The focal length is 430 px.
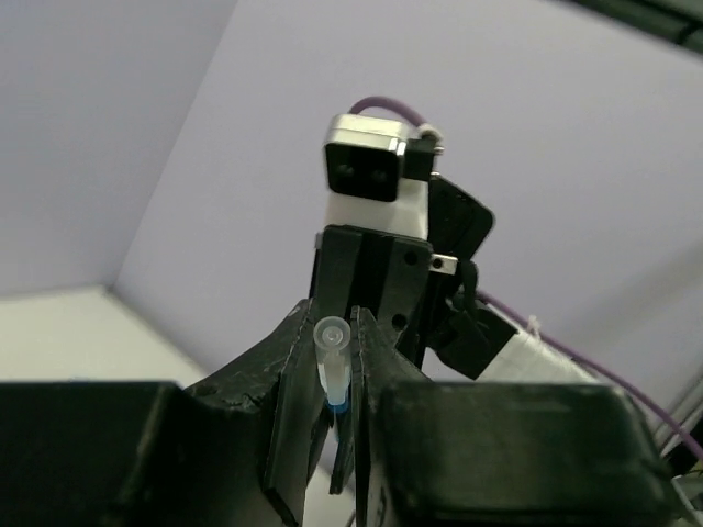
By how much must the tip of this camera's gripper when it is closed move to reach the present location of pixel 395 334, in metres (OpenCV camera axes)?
(0.027, 0.014, 0.051)

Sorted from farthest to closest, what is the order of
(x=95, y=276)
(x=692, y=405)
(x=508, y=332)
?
(x=95, y=276)
(x=692, y=405)
(x=508, y=332)

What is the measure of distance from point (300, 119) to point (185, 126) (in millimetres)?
263

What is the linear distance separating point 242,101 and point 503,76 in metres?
0.476

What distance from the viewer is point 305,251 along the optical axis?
2.662 feet

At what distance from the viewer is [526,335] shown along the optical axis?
1.103ft

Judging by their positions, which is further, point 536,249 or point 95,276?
point 95,276

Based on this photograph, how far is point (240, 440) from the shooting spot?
50 millimetres

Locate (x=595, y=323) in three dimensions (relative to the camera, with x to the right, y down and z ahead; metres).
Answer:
(0.372, 0.085, 0.651)

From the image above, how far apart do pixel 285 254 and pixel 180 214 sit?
0.258 m

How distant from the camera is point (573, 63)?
63.0 cm

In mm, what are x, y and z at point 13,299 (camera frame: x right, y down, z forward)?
(-559, 53, 706)

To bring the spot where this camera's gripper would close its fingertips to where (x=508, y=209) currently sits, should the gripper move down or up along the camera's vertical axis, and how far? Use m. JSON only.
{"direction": "up", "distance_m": 0.108}

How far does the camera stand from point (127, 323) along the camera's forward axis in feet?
2.636

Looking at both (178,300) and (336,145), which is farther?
(178,300)

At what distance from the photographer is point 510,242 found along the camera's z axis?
68.2cm

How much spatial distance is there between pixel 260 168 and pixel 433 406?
83.9 cm

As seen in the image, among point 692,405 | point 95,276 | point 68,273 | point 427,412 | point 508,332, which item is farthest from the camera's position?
point 95,276

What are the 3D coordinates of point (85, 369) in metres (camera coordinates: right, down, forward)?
(-0.409, 0.157, 0.656)

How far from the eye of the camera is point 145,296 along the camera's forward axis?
957 millimetres

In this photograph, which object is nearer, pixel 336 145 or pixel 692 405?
pixel 336 145

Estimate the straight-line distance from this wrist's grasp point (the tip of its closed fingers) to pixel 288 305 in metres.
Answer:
0.698

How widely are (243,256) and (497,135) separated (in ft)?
1.692

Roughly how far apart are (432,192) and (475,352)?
0.125 meters

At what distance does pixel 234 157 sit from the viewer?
2.775 ft

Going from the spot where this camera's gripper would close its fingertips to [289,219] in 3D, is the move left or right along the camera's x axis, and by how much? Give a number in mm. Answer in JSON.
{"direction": "left", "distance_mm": 111}

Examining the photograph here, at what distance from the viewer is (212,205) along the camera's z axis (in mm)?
874
